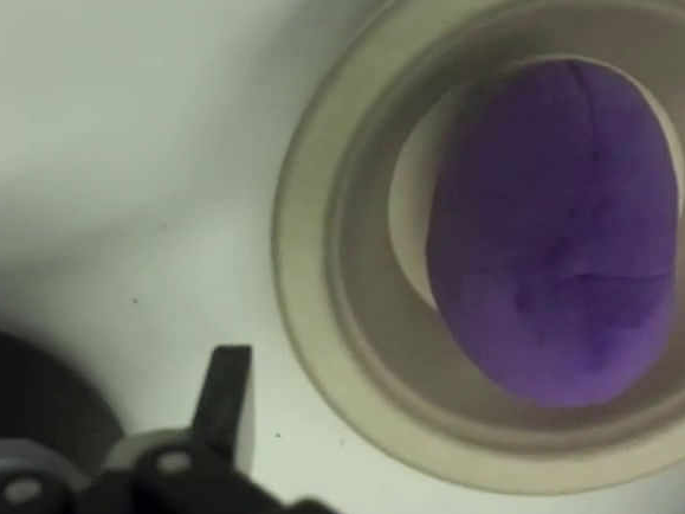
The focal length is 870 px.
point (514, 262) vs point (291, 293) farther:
Point (291, 293).
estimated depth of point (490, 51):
22.7cm.
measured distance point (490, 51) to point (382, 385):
9.9cm.
